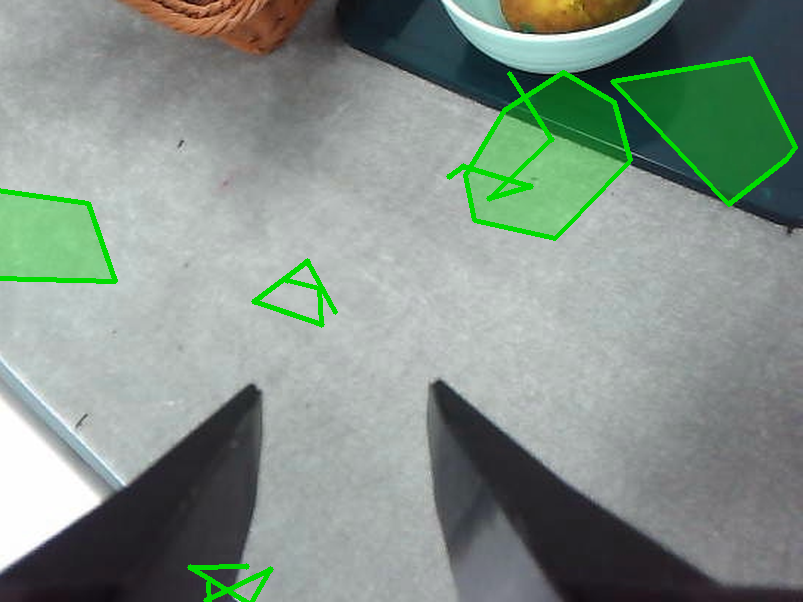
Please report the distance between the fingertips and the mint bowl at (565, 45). Measured from the fingertips, the mint bowl at (565, 45) is 0.204 meters away.
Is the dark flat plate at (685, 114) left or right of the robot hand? With respect to the fingers, the dark flat plate at (685, 114) is located on the right.
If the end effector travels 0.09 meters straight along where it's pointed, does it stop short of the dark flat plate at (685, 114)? yes
